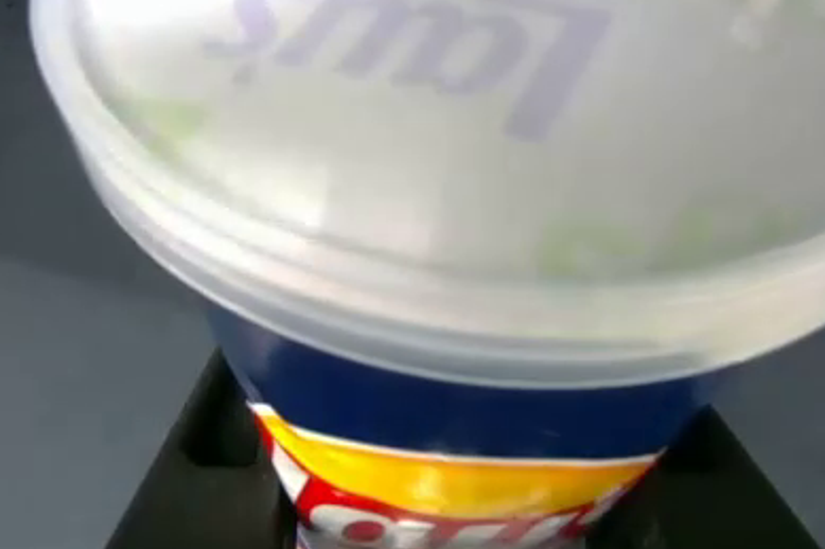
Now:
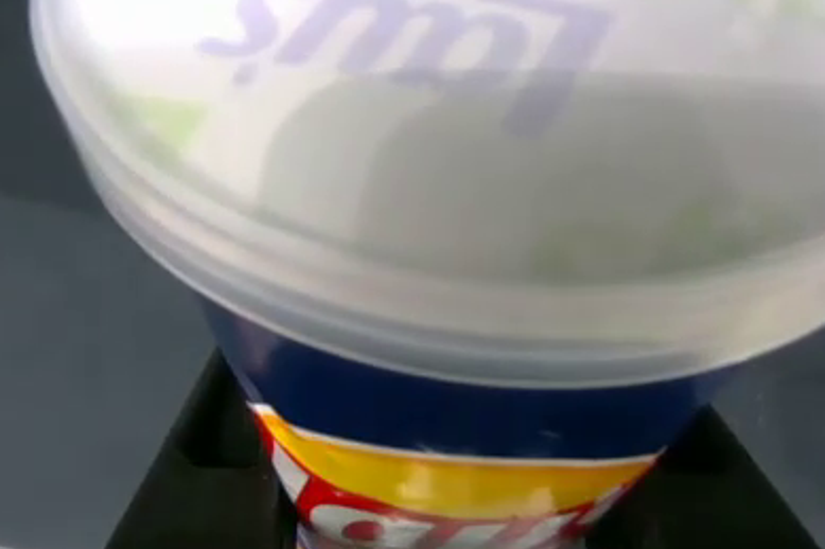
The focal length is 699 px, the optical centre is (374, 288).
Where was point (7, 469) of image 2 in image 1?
[17, 535]
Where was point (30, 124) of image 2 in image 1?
[60, 197]
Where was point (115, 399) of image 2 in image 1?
[117, 470]
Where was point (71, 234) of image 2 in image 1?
[88, 306]
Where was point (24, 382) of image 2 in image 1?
[37, 451]
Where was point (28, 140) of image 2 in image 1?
[57, 214]
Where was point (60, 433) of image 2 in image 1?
[66, 502]
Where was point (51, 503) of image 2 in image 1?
out of view
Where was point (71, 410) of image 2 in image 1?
[77, 479]
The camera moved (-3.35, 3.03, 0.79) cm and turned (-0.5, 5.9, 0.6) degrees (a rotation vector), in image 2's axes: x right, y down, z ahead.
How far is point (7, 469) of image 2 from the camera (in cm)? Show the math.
In image 1: (17, 535)
Lens distortion: small
Corrected for the turn = (17, 535) rotated by (0.5, -5.9, -0.6) degrees = (-75, 547)
Disparity in x = -75 - 7 = -82 px
Pixels from centre = -75 - 374 = -449 px
Depth = (focal length × move right - pixels from centre × move ahead) / disparity = (699 × (-3.35) - (-449) × 0.79) / (-82) = (-2341.65 - (-354.71)) / (-82) = -1986.94 / (-82) = 24.2 cm
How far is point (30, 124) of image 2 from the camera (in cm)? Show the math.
In image 1: (60, 197)
Lens distortion: small
Corrected for the turn = (60, 197) rotated by (0.5, -5.9, -0.6) degrees = (-33, 190)
Disparity in y = 190 - 124 = 66 px
Pixels from centre = 190 - 288 = -98 px
Depth = (focal length × move down - pixels from centre × move ahead) / disparity = (699 × 3.03 - (-98) × 0.79) / 66 = (2117.97 - (-77.42)) / 66 = 2195.39 / 66 = 33.3 cm
